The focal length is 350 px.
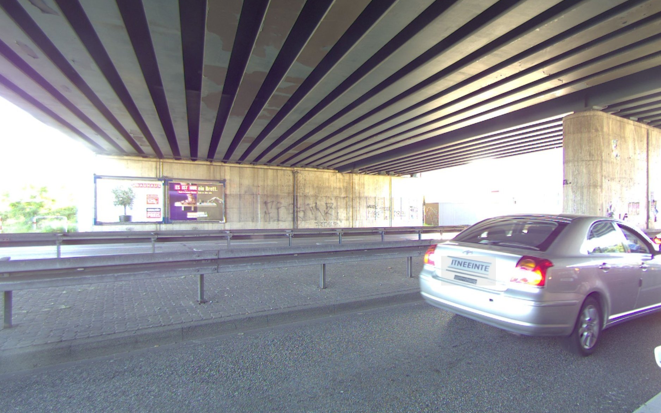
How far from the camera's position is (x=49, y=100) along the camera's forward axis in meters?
12.3

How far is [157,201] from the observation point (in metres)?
22.8

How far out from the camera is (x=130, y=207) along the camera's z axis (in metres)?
22.0

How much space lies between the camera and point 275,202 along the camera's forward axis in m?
27.0

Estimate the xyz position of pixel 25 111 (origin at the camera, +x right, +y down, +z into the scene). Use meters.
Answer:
(-11.63, -3.50, 13.45)

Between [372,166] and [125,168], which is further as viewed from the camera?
[372,166]

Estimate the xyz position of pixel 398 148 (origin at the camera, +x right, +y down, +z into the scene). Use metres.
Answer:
(4.77, -3.94, 24.46)

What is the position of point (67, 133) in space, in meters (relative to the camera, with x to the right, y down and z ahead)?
(-12.89, -3.45, 17.26)

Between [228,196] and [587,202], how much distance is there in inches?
823

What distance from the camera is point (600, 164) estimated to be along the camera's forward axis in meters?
12.2

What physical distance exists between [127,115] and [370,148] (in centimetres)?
1383

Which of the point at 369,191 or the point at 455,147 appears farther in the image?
the point at 369,191

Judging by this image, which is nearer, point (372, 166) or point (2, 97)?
point (2, 97)

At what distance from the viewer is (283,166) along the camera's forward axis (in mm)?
27369

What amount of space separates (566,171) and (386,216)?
798 inches

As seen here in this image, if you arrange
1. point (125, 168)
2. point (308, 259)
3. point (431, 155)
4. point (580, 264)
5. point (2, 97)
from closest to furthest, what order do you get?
point (580, 264)
point (308, 259)
point (2, 97)
point (125, 168)
point (431, 155)

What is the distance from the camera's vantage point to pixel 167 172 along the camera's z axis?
76.0 ft

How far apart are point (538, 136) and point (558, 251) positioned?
58.9 ft

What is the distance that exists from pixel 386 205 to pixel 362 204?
266cm

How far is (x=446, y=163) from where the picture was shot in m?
30.0

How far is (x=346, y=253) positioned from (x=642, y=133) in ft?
50.5

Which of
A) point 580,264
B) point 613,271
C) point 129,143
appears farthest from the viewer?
point 129,143

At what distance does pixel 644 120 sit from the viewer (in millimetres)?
15051
